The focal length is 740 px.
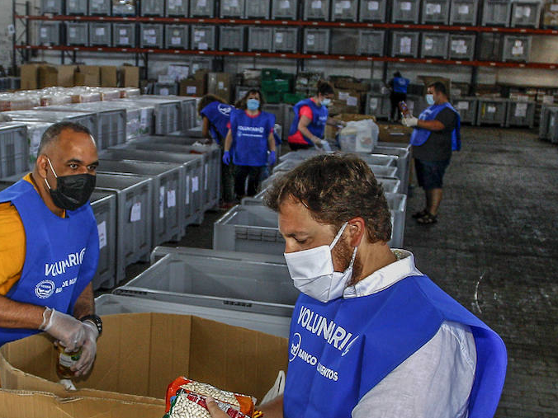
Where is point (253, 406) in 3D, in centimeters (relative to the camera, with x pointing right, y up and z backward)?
(-6, -48, -177)

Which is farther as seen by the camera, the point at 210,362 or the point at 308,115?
the point at 308,115

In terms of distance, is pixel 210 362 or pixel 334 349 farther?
pixel 210 362

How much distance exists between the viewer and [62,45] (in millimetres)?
20370

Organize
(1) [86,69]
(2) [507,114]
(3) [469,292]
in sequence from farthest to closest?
1. (2) [507,114]
2. (1) [86,69]
3. (3) [469,292]

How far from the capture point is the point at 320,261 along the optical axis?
5.31ft

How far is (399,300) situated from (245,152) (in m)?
7.49

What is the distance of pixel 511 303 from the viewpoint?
6552mm

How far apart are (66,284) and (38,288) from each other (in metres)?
0.15

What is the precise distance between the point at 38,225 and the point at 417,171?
7.53 m

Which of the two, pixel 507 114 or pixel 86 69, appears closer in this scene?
pixel 86 69

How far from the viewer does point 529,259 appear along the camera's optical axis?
8001mm

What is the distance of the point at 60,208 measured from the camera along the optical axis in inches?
105

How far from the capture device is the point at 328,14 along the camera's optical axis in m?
19.0

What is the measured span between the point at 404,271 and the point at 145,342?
4.56 feet

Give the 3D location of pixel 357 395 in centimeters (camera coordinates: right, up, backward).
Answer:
(17, -40, -157)

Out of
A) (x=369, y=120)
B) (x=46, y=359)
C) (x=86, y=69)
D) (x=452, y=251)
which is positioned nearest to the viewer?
(x=46, y=359)

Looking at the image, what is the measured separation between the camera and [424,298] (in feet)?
5.06

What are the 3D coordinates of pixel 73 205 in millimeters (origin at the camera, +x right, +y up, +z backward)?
(-742, 11, -2641)

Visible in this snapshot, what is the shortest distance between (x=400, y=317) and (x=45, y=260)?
61.2 inches

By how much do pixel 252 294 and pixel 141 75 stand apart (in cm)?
1654

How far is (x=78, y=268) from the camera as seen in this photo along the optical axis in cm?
282

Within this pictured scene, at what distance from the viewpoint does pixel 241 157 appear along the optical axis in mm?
8969
